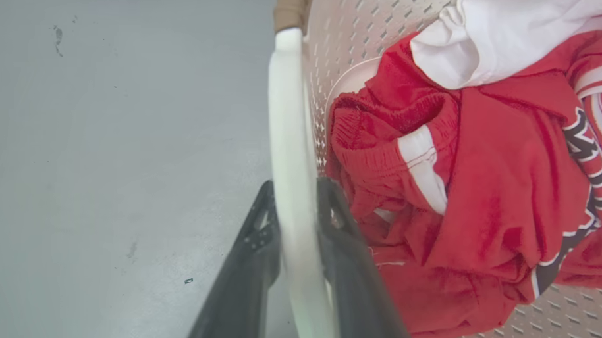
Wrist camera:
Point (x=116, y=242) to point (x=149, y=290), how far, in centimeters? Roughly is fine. ~7 cm
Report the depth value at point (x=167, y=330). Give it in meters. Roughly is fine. ~0.39 m
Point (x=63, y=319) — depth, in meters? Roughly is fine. ~0.40 m
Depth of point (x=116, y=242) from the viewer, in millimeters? ~406 mm
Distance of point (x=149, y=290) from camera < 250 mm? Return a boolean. false
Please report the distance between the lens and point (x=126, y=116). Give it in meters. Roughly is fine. ~0.42 m
